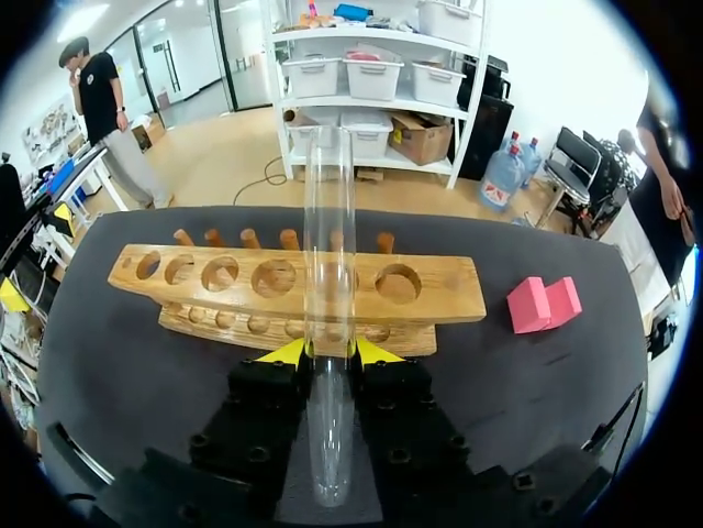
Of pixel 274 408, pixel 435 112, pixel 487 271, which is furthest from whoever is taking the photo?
pixel 435 112

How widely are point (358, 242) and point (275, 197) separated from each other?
53.07 inches

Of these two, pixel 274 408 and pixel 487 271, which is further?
pixel 487 271

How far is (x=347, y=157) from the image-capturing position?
0.102 m

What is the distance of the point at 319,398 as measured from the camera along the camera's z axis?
0.084 metres

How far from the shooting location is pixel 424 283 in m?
0.104

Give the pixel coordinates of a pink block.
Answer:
(540,305)

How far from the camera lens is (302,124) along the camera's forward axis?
48.71 inches

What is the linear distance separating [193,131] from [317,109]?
2207mm

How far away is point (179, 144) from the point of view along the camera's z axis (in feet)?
7.228

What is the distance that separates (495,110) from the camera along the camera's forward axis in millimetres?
1032

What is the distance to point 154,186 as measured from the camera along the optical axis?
1352mm

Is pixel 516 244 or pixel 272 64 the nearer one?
pixel 516 244

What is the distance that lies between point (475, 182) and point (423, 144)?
66.5 centimetres

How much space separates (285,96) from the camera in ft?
3.647

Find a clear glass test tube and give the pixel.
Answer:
(331, 220)

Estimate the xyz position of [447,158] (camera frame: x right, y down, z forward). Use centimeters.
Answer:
(79.6, -69.7, 143.5)

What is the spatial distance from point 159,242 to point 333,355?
0.271 m

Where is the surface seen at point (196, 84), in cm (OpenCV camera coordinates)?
(-265.2, -323.2, 285.2)

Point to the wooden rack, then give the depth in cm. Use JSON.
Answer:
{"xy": [439, 288], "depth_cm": 10.2}
